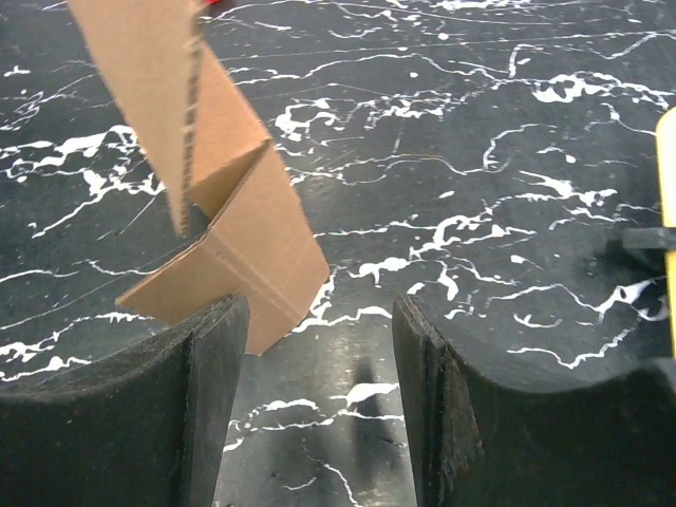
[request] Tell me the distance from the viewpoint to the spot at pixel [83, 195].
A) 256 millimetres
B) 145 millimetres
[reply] A)
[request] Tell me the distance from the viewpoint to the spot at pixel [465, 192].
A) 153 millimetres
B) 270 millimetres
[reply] B)
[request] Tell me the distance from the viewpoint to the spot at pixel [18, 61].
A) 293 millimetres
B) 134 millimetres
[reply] A)
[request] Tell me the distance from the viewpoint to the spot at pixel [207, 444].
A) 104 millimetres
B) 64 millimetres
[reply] A)
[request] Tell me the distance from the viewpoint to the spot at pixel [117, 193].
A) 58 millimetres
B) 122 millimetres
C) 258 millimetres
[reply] C)
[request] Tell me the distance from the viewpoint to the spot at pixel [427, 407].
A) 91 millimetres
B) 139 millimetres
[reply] A)
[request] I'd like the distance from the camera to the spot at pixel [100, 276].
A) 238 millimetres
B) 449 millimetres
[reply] A)
